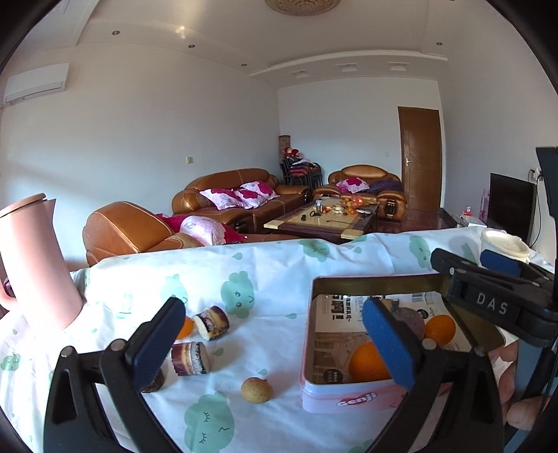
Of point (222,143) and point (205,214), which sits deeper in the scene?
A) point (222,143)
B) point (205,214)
A) point (222,143)
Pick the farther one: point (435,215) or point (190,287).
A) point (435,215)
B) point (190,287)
A) point (435,215)
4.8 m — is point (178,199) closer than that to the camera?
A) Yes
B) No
A) Yes
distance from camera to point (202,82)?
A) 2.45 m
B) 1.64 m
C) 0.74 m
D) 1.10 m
A) 2.45 m
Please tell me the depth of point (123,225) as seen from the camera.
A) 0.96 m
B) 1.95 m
A) 0.96 m
